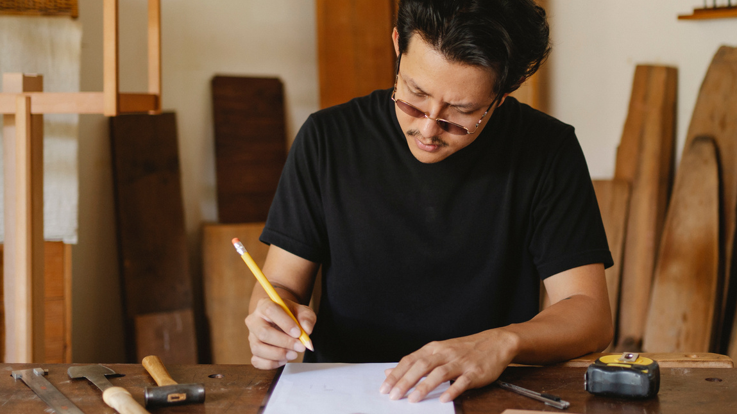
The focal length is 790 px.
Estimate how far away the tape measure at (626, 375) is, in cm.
125.5
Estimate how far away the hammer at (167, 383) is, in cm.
121.6
